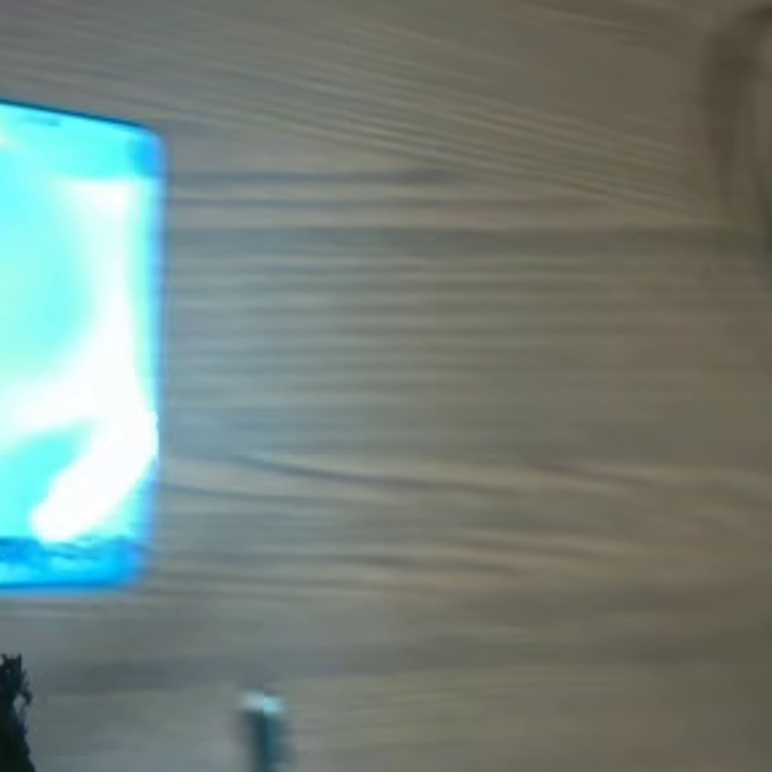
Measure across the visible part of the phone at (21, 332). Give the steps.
Actual size ≈ 15.6 cm
Edges: (14, 585), (29, 110)
Apparent size = √((29 - 14)² + (585 - 110)²) = 475 px
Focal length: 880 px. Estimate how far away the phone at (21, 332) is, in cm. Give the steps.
Depth = focal length × actual size / apparent size = 880 × 15.6 / 475 = 28.9 cm
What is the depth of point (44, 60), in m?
0.297
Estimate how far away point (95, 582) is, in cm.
29.3
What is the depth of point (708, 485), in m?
0.419
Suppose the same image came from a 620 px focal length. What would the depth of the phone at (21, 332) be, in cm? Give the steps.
Depth = focal length × actual size / apparent size = 620 × 15.6 / 475 = 20.4 cm
